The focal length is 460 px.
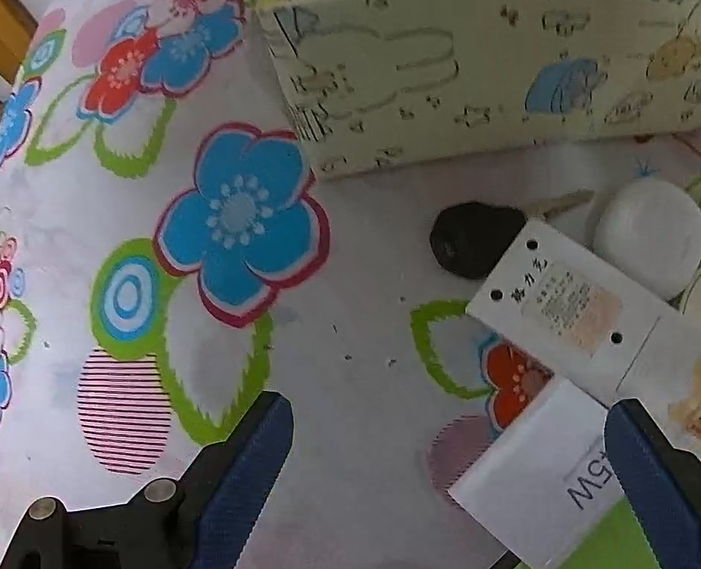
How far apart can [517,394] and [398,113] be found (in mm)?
113

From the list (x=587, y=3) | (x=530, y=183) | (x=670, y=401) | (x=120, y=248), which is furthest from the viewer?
(x=120, y=248)

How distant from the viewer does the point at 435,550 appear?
0.500ft

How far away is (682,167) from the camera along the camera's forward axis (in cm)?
17.1

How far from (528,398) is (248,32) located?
240mm

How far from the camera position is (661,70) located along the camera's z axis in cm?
12.3

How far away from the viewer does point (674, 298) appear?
155 millimetres

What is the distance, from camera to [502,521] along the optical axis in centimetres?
12.4

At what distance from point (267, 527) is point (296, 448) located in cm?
3.7

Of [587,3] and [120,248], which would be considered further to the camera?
[120,248]

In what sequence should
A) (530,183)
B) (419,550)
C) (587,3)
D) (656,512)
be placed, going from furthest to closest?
(530,183) → (419,550) → (587,3) → (656,512)

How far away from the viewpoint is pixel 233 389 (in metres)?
0.18

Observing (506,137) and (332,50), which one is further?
(506,137)

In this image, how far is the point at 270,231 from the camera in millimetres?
196

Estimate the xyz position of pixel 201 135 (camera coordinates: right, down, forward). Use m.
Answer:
(-0.079, -0.074, 0.216)

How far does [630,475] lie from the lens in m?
0.08

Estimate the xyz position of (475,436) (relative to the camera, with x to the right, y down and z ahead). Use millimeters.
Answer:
(45, 58, 161)

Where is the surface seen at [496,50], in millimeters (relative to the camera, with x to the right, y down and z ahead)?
(41, -71, 120)

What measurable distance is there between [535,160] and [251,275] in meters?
0.13

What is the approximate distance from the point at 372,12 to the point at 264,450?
0.369ft

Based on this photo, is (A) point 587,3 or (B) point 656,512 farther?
(A) point 587,3

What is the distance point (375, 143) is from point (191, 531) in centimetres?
14.4

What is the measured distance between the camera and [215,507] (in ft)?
0.25
